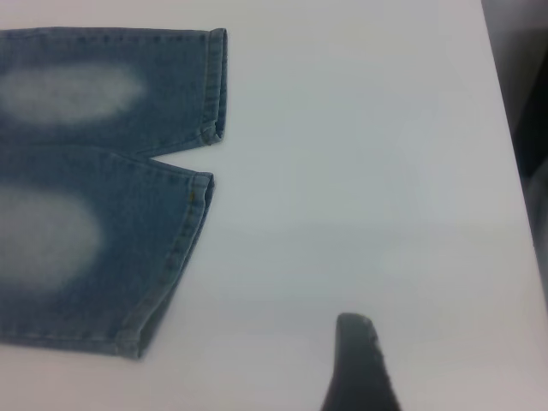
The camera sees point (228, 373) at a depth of 416 millimeters.
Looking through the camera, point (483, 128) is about 517 millimeters away.
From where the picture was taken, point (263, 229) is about 482 millimeters away.
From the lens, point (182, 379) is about 416 millimeters away.
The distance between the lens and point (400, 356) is 409 millimeters.
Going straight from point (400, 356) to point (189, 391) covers 167 millimeters.
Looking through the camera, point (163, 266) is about 471 millimeters away.
